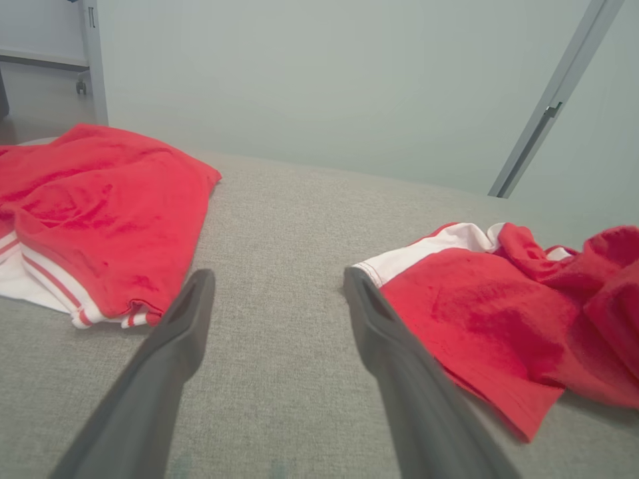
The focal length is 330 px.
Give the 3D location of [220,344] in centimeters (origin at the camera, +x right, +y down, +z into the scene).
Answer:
(-6.0, 6.4, 19.0)

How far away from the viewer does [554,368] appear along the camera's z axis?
218 mm

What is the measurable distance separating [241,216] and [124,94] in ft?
1.864

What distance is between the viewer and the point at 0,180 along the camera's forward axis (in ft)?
0.762

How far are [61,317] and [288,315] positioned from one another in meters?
0.141

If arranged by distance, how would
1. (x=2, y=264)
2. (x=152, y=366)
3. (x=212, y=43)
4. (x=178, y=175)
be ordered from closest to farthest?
(x=152, y=366), (x=2, y=264), (x=178, y=175), (x=212, y=43)

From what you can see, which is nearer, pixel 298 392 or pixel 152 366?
pixel 152 366

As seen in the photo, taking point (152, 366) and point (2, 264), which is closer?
point (152, 366)

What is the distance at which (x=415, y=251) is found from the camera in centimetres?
28.6

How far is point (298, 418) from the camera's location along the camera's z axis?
0.170 meters

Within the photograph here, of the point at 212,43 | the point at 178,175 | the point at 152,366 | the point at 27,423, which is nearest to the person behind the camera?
the point at 152,366

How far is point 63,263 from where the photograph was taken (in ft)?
0.615

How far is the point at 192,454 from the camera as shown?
0.144 meters

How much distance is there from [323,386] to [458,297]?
12.4 centimetres

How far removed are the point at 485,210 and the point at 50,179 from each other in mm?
507

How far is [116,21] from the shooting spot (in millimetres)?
581

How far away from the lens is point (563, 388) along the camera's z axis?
0.219 metres

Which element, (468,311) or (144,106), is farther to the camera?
(144,106)

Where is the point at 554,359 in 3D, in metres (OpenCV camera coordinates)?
(0.153, 0.079, 0.220)

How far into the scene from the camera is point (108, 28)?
0.586m

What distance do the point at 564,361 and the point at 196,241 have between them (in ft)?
0.882

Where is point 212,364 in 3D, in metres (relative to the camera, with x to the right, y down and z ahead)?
(-0.062, 0.073, 0.180)

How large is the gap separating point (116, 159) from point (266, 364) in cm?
24.0
